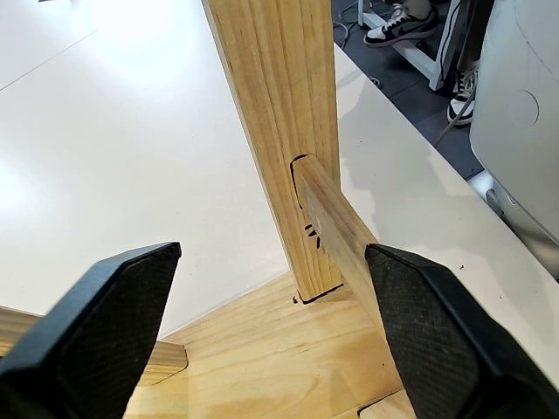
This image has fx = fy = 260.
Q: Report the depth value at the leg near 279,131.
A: 4.2 inches
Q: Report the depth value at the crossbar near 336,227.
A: 4.0 inches
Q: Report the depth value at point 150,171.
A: 13.3 inches
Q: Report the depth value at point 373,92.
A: 11.4 inches
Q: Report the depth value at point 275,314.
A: 8.5 inches
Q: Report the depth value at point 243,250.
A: 10.2 inches
